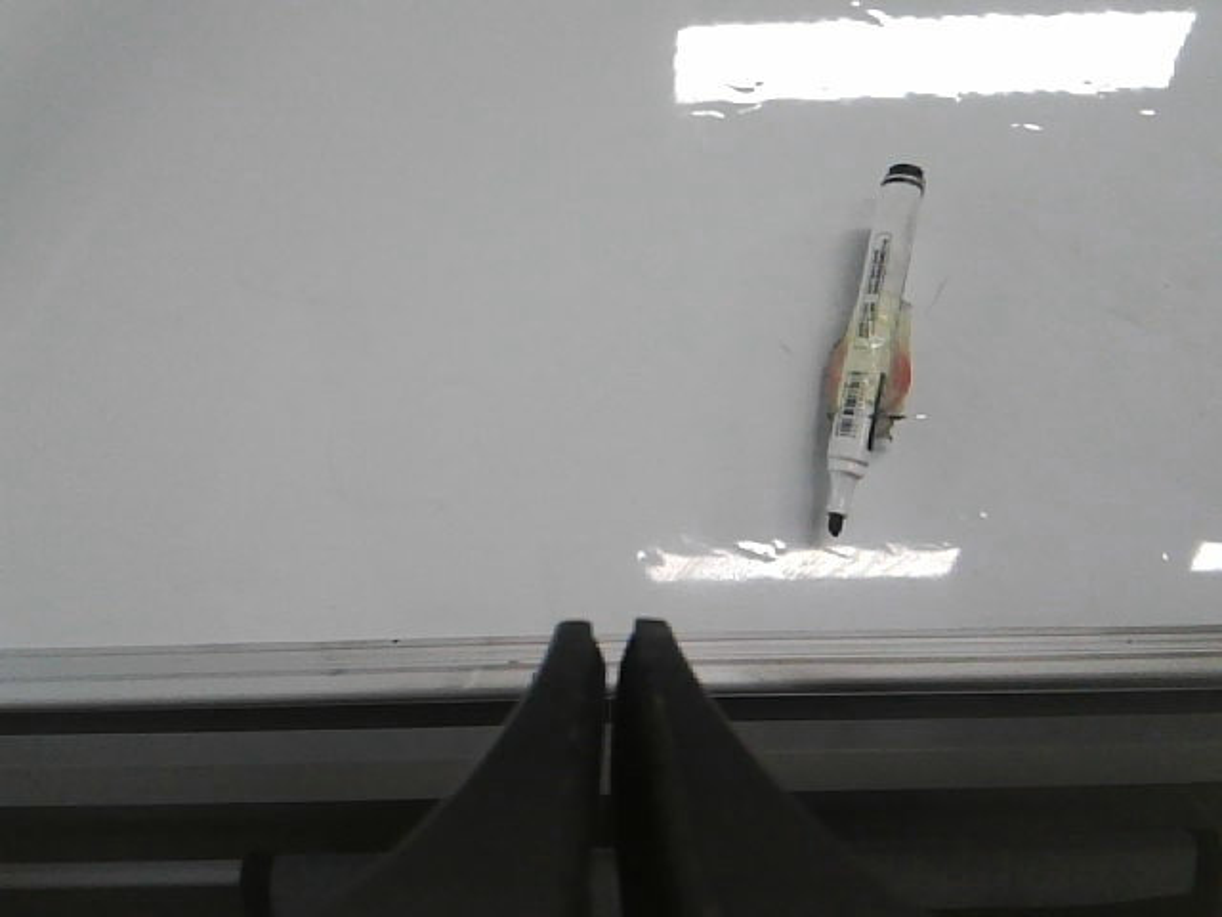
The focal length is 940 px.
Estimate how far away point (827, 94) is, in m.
0.379
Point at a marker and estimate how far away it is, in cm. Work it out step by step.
Pixel: (875, 371)
Edge pixels: (837, 348), (906, 352)
Apparent span = sqrt((906 - 837)^2 + (352 - 348)^2) = 69 px
Physical span: about 2.4 cm
Depth = focal length * physical span / apparent span = 940 * 2.4 / 69 = 32.7 cm
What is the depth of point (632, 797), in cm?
9.3
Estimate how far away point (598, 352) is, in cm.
35.1
